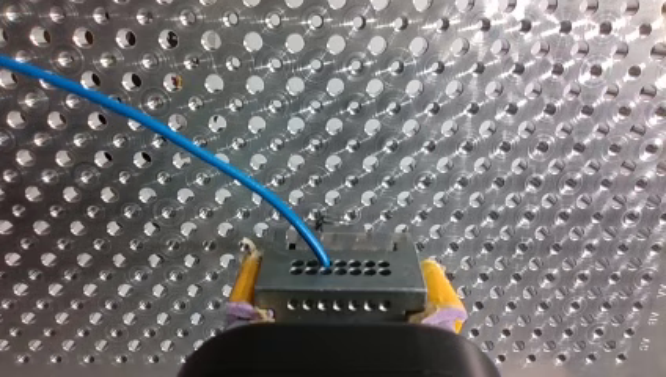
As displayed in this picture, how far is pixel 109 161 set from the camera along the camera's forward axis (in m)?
0.253

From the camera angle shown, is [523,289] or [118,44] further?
[523,289]

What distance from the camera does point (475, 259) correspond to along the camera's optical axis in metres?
0.279

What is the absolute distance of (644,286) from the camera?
0.290 meters

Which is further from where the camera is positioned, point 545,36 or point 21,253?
point 21,253

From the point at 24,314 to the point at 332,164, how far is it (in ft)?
0.677

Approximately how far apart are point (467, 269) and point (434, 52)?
0.416 ft

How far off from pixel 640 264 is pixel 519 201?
0.295 feet

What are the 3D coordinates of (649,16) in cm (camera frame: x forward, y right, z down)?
(23.0, 15.3, -9.0)

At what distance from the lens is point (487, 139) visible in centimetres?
25.1

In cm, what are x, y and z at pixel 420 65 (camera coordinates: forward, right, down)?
(23.6, 4.2, -6.8)

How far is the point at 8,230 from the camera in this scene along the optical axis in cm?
26.3

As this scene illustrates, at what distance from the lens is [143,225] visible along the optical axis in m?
0.264

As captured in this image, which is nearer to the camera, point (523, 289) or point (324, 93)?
point (324, 93)

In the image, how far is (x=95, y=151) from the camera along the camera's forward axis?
0.247m

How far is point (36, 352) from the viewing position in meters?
0.294

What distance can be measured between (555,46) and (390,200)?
112 mm

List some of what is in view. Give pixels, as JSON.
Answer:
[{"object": "grey metal connector", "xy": [343, 291]}, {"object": "blue cable", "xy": [161, 132]}]
